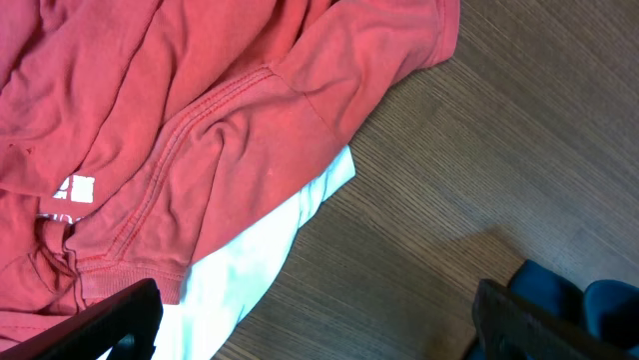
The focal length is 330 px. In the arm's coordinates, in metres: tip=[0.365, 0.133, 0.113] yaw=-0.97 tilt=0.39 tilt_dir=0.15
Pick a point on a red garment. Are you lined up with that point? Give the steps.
Red garment: pixel (185, 104)
Going straight down, the gripper lands at: (286, 214)
Error right in the image ≈ -0.057 m
Error up in the image ≈ 0.066 m
Image right, in the arm's axes = (cos(yaw), sin(yaw)) = (cos(-0.97), sin(-0.97)) = (0.565, -0.825)
Image up, in the arm's axes = (-sin(yaw), cos(yaw)) = (0.825, 0.565)
Move = error right × image right + error up × image up = -0.057 × (0.565, -0.825) + 0.066 × (0.825, 0.565) = (0.022, 0.084) m
New position = tip + move = (0.365, 0.133) + (0.022, 0.084) = (0.387, 0.217) m
Length of the move = √(0.022² + 0.084²) = 0.087 m
Lined up (within 0.02 m)? 0.087 ≥ 0.02, so no
